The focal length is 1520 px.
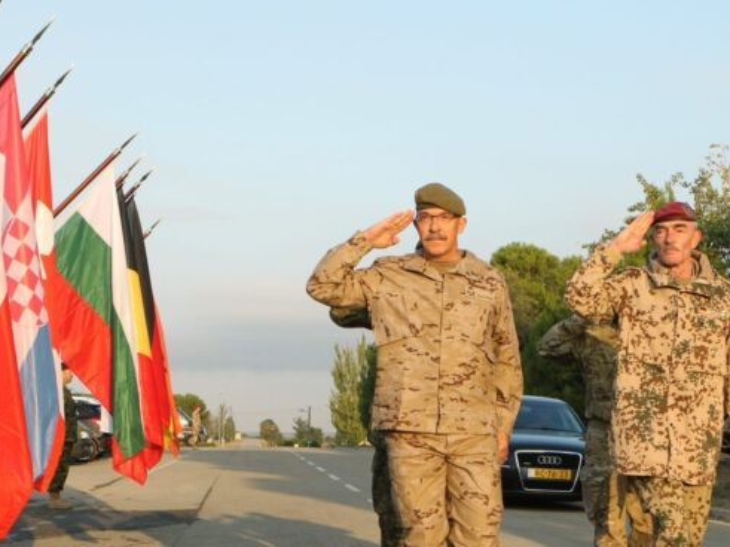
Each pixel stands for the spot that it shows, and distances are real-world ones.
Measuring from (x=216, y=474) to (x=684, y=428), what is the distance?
22239 millimetres

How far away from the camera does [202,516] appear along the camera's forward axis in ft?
54.0

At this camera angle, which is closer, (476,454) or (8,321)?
(476,454)

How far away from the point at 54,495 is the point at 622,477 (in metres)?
11.1

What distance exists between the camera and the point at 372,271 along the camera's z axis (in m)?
7.43

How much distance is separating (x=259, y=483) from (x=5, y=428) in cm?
1597

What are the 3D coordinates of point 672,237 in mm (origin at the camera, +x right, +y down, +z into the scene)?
(1521, -180, 7491)

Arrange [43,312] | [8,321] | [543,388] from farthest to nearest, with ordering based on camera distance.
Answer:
[543,388] > [43,312] > [8,321]

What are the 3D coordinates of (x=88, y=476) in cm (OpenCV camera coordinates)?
(-513, 376, 2825)

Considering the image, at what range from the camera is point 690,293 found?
747 cm

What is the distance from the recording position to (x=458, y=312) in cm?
722

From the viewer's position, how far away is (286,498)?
20.1 m

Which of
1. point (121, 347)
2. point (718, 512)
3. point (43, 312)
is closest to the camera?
point (43, 312)

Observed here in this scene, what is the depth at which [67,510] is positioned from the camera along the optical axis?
56.9 ft

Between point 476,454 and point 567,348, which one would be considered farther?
point 567,348

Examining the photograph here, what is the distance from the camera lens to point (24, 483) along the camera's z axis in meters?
8.84

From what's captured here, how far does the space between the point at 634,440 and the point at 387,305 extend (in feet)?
4.45

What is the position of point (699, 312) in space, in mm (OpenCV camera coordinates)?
(1641, 193, 7431)

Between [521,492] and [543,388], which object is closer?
[521,492]

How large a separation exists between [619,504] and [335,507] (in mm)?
9336

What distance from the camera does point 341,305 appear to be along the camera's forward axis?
7.38 m

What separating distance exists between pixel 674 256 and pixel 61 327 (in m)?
9.38

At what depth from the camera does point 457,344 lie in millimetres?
7182
